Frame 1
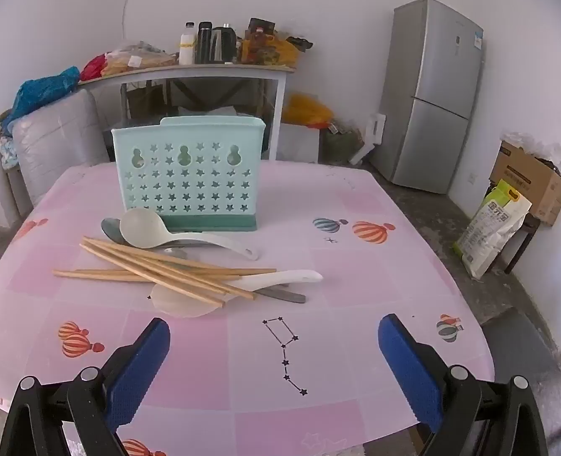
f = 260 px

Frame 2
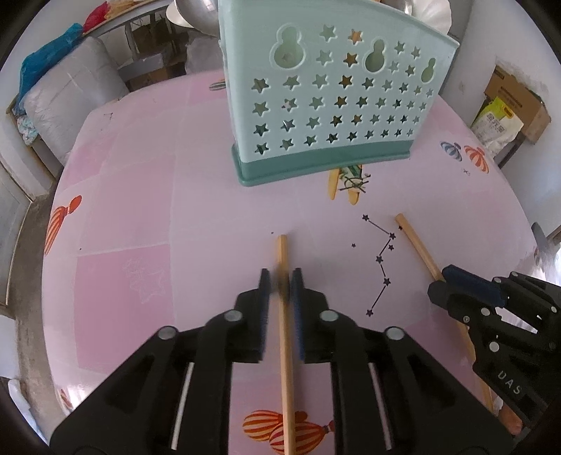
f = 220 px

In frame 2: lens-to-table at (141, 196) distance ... 158 mm.
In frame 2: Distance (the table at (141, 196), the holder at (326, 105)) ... 165 mm.
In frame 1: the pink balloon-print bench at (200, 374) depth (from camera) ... 172 mm.
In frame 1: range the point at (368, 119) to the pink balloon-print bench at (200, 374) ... 2496 mm.
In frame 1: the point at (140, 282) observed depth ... 245 mm.
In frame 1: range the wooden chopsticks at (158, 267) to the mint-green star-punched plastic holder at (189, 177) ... 118 mm.
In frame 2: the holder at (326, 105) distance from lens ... 126 mm.
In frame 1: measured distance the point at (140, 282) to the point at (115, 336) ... 74 mm.
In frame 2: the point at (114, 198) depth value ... 156 mm.
